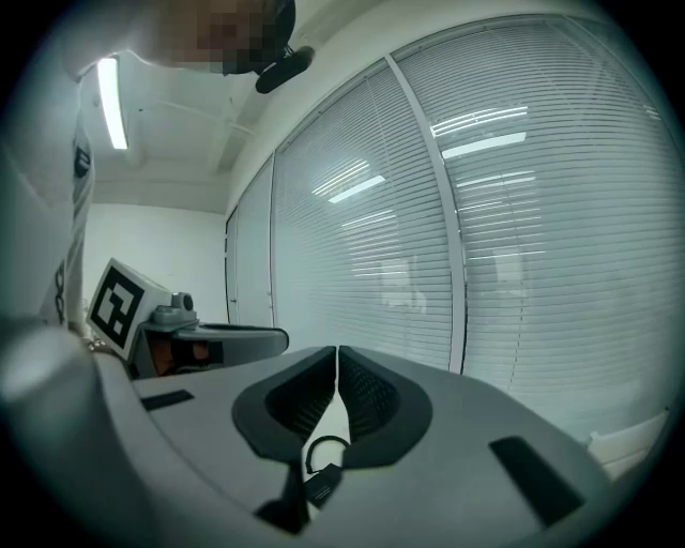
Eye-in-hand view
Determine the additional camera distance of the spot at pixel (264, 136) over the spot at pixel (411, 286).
37.9 inches
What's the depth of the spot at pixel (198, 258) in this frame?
88.9 inches
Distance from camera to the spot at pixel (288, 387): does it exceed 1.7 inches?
yes
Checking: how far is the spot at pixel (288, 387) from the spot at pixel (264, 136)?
90.9 inches
